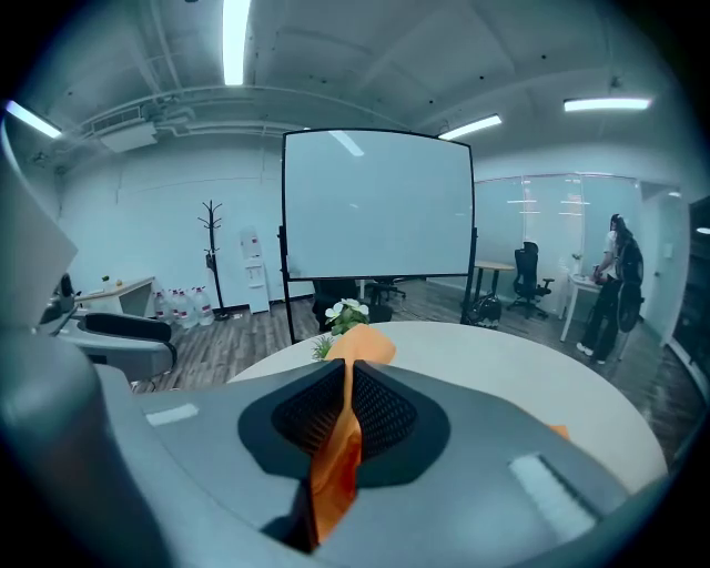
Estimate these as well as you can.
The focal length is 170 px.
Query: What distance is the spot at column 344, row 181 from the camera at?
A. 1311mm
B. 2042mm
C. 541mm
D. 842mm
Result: D
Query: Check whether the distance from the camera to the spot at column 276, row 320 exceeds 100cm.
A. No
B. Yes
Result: B
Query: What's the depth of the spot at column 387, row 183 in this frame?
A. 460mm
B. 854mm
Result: B
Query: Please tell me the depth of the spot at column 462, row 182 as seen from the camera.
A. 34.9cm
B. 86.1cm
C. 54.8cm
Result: B
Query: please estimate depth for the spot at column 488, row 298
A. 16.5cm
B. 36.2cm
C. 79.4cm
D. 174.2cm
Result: D
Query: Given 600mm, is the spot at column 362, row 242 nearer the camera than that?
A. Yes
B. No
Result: B
